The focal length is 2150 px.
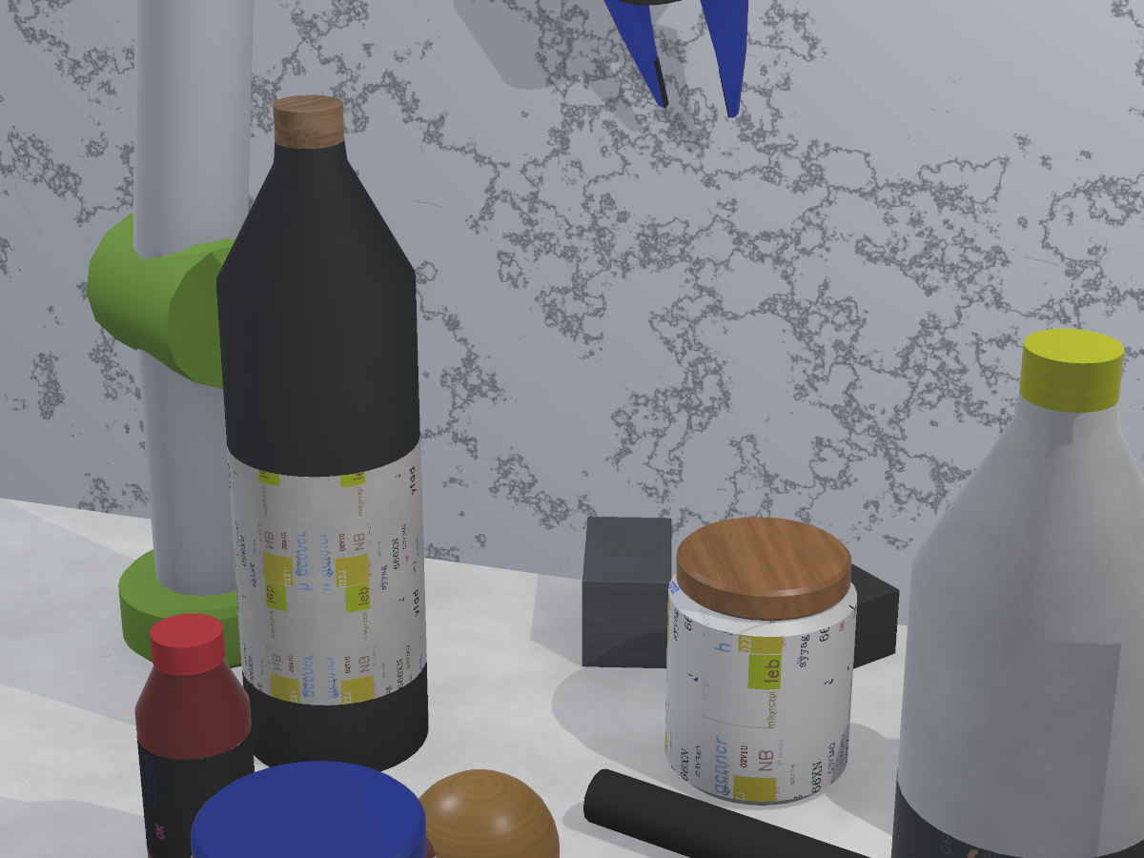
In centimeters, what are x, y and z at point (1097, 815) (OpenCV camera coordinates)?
(16.4, 12.1, 67.1)

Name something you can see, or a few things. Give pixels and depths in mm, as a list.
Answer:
- bottle [189, 729]: 886 mm

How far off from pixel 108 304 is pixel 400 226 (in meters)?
0.35

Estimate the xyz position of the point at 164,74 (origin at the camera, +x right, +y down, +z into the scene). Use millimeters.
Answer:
(-190, -165, 1003)

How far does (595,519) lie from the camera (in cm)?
114.9

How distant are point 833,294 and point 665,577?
0.972 feet

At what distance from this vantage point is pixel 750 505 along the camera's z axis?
4.535ft

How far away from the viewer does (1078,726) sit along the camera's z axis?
25.87 inches

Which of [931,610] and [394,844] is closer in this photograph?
[931,610]

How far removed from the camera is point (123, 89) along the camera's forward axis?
4.605 feet

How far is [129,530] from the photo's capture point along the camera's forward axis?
1.25 metres

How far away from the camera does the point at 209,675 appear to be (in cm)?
89.0

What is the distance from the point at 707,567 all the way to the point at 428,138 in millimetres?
485

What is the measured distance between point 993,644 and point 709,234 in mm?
693

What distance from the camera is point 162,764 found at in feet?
2.93

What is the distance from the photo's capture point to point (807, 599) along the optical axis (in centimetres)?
94.5

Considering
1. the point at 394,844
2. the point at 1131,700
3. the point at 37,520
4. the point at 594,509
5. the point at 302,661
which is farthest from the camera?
the point at 594,509

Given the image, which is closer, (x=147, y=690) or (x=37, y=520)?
(x=147, y=690)
